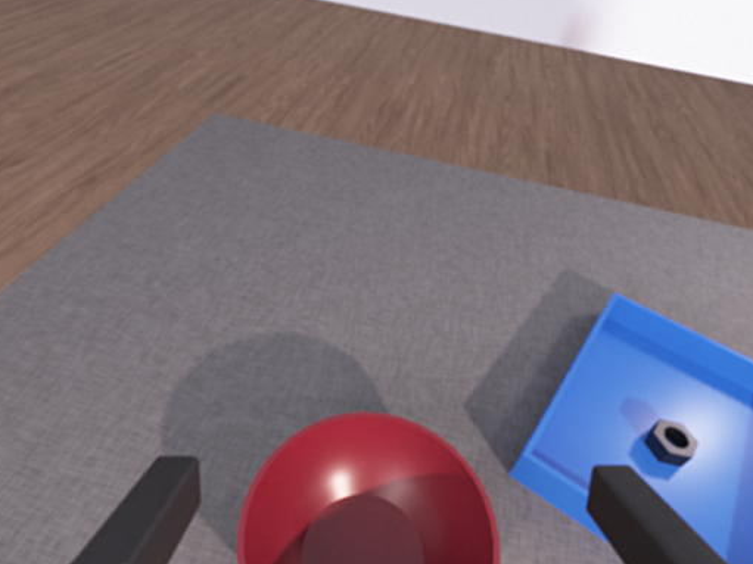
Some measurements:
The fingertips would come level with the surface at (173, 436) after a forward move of 168 mm.
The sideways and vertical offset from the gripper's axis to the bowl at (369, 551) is 6 mm left and 116 mm down.
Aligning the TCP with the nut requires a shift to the right.
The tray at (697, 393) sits 342 mm from the gripper's fingertips.
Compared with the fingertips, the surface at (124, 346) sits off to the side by 176 mm left.
